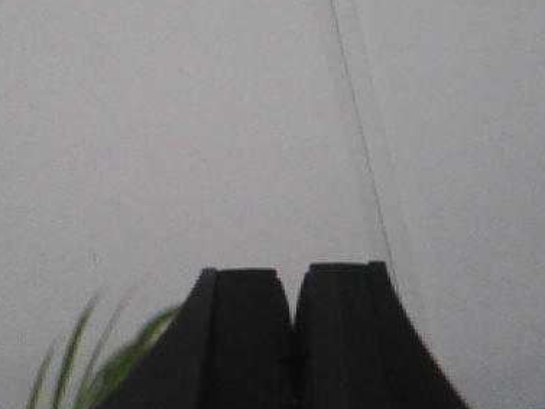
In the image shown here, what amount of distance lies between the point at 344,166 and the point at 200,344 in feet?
2.645

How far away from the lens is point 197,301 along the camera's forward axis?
0.108 meters

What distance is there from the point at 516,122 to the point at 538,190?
0.291 feet

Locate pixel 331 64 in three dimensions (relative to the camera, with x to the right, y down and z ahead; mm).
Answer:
(75, -176, 886)

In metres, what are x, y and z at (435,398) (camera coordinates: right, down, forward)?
(0.019, 0.023, 0.086)

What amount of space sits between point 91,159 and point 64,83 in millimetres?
103

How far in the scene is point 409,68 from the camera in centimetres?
88.4

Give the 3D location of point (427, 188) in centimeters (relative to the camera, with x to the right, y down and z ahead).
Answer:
(19.4, -2.0, 89.2)

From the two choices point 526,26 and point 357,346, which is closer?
point 357,346

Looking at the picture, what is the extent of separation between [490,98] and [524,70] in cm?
5.5

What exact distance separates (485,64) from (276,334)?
84.6 cm

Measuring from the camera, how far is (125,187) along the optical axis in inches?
35.55

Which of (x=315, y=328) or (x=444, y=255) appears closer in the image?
(x=315, y=328)

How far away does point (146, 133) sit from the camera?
89.8cm

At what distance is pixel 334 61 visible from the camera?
0.885 m

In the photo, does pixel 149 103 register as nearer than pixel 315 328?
No

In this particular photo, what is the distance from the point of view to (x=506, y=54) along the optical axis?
0.879m

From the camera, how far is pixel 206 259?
2.960 feet

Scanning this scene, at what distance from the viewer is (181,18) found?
0.888m

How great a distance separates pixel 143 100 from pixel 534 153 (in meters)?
0.494

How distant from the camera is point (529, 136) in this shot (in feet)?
2.900
